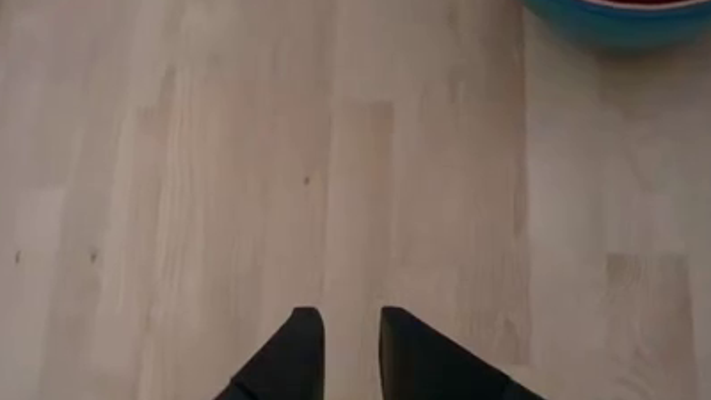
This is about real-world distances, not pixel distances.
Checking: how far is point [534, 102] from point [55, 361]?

39 centimeters

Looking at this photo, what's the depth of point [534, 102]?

39 centimeters

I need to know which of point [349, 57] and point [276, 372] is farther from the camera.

point [349, 57]

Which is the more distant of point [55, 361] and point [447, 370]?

point [55, 361]

